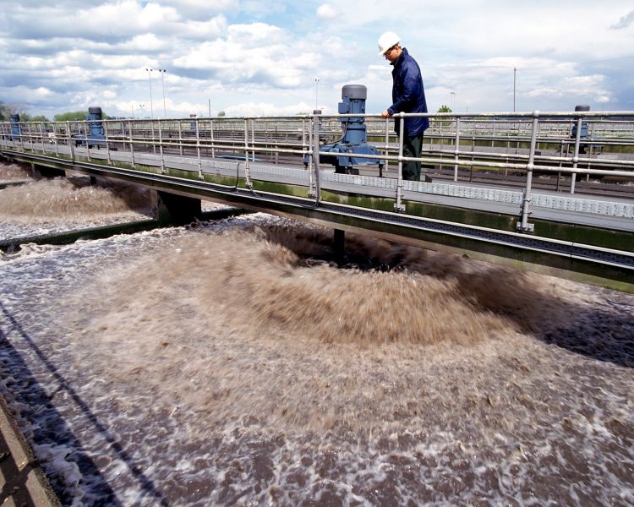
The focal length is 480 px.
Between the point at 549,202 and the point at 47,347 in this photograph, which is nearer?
the point at 549,202

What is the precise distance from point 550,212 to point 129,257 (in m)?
8.22

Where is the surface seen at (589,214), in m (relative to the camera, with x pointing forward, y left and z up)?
(5.21, -2.93, 0.42)

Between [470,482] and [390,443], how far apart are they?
0.77 metres

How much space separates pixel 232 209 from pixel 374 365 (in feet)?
31.4

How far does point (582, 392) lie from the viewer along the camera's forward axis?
17.2 feet

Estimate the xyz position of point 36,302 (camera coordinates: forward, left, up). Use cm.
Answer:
(777, 450, -79)

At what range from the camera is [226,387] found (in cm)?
535

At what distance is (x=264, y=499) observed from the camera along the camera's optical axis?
3930mm

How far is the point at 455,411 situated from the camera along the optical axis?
492cm

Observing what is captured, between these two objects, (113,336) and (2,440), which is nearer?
(2,440)

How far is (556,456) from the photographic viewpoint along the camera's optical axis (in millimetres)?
4305

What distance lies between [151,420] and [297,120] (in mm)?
4503

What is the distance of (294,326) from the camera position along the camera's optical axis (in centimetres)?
671

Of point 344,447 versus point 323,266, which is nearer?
point 344,447

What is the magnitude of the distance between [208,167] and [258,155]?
9542mm

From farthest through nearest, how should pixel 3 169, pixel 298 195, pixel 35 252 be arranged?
pixel 3 169 > pixel 35 252 > pixel 298 195

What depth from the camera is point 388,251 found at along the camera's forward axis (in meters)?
8.95

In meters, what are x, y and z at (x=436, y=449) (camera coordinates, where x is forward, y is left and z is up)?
(4.41, -1.09, -1.78)

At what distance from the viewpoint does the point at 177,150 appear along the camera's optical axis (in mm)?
24109

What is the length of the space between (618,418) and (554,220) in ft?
6.76

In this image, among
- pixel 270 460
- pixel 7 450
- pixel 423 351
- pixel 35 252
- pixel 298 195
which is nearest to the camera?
pixel 7 450

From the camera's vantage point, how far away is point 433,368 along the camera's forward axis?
5711mm
